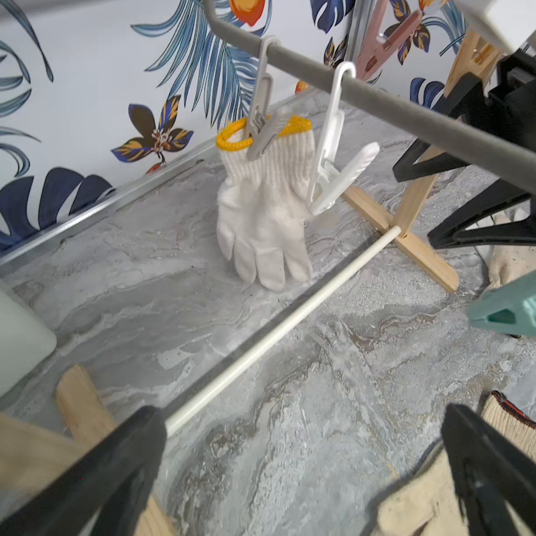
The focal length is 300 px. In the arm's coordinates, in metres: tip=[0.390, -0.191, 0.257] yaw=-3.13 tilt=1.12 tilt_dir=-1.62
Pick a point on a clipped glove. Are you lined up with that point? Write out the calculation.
Clipped glove: at (263, 213)
Where the gripper would land, going straight down: (278, 470)
Gap right in the image ≈ -0.030 m
Gap up in the image ≈ 0.193 m
Image right, in the arm's axes = (cos(yaw), sin(yaw)) = (cos(-3.13), sin(-3.13)) = (-1.000, -0.012)
Image up, in the arm's axes = (-sin(yaw), cos(yaw)) = (0.012, -1.000)
Move = gap right × image right + gap up × image up = -0.030 × (-1.000, -0.012) + 0.193 × (0.012, -1.000) = (0.032, -0.193) m
New position = tip + move = (0.390, -0.191) + (0.032, -0.193) = (0.422, -0.384) m
Distance to move = √(0.032² + (-0.193)²) = 0.196 m
Lined up (within 0.02 m)? 0.196 ≥ 0.02, so no
